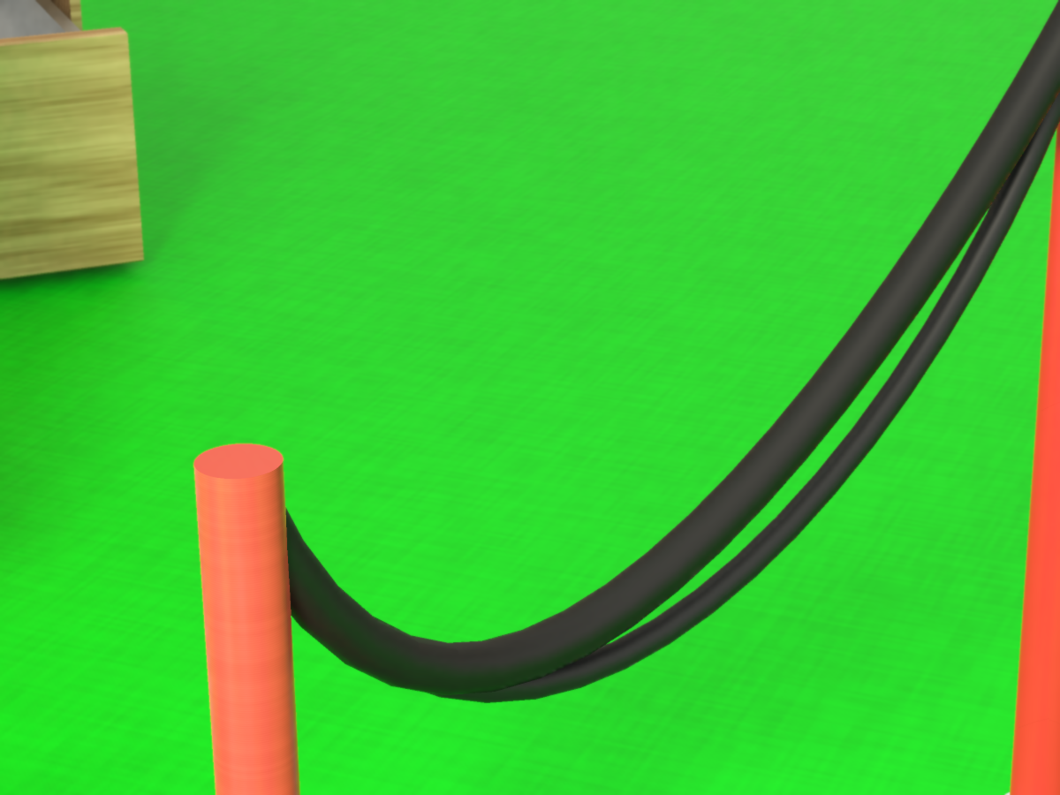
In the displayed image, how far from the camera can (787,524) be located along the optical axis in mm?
618

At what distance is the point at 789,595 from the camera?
93.2 centimetres

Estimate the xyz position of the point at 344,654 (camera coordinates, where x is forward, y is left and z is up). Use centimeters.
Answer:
(53.5, 4.0, -5.5)

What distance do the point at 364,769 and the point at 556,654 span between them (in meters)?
0.258

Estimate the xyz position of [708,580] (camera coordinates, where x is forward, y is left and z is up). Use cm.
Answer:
(61.0, -4.4, -4.5)

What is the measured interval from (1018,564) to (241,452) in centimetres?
51.1

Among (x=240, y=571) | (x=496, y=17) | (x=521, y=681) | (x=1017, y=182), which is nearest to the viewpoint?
(x=240, y=571)

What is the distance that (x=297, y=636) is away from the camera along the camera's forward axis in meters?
0.905

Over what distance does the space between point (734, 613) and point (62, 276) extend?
501 millimetres

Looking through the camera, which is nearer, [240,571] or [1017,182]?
[240,571]

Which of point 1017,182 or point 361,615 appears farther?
point 1017,182

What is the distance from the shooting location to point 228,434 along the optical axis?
108.3 centimetres

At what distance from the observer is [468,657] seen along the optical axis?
1.831 feet

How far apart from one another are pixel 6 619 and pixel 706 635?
10.14 inches

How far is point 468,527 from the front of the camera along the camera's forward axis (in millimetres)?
991

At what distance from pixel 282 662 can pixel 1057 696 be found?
0.277 m

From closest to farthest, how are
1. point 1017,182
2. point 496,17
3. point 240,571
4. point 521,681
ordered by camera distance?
point 240,571
point 521,681
point 1017,182
point 496,17

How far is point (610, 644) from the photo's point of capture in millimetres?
593

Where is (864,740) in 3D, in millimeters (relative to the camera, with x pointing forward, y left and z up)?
(831, -111, -114)

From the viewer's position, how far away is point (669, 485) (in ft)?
3.371

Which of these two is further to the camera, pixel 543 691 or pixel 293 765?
pixel 543 691

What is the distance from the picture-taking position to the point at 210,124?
60.97 inches

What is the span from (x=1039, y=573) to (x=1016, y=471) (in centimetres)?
34.9
